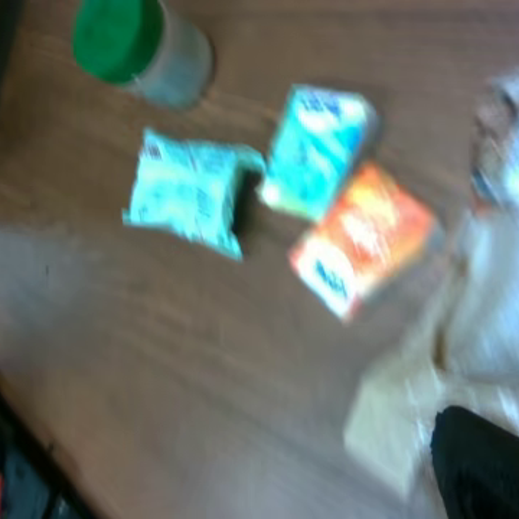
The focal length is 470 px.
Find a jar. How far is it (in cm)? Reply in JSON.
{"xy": [143, 49], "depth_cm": 30.2}
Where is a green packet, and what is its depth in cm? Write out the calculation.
Position in the image: (191, 170)
Edges: (182, 236), (207, 141)
Size in pixels = √((207 − 182)² + (236 − 141)²) = 98 px
Physical size ≈ 7.0 cm
Depth = focal length × physical size / size in pixels = 470 × 7.0 / 98 = 33.6 cm
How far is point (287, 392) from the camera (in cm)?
31.1
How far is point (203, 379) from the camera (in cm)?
35.1
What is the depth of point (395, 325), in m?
0.274
